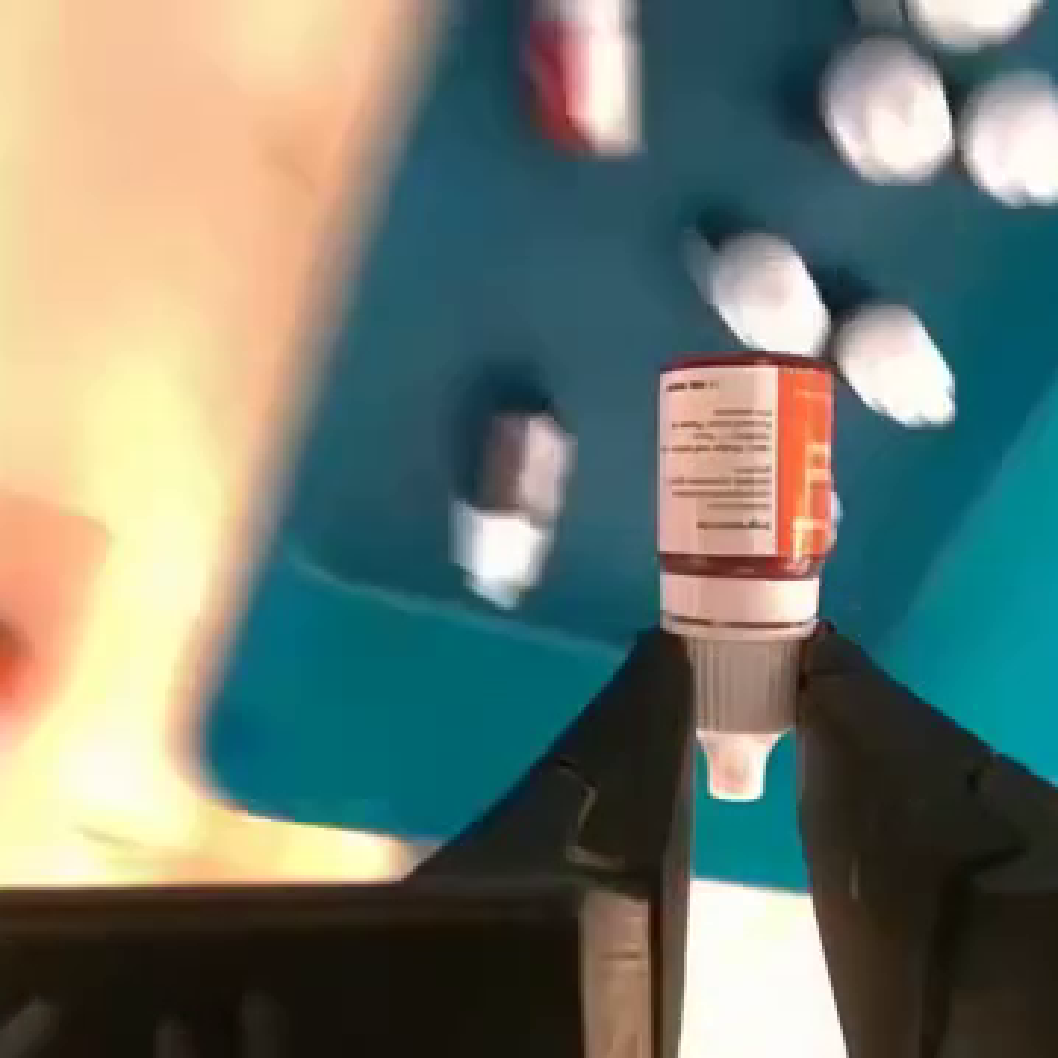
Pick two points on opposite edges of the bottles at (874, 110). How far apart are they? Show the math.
Actual size: about 2.1 cm
Endpoints: (824, 117), (947, 102)
Size in pixels = sqrt((947 - 824)^2 + (117 - 102)^2) = 124 px
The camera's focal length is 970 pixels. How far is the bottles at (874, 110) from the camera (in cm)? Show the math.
Depth = focal length * actual size / size in pixels = 970 * 2.1 / 124 = 16.4 cm
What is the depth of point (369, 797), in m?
0.26
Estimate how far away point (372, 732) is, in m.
0.25
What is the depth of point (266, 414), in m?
0.20
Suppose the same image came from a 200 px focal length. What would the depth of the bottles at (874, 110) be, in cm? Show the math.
Depth = focal length * actual size / size in pixels = 200 * 2.1 / 124 = 3.4 cm
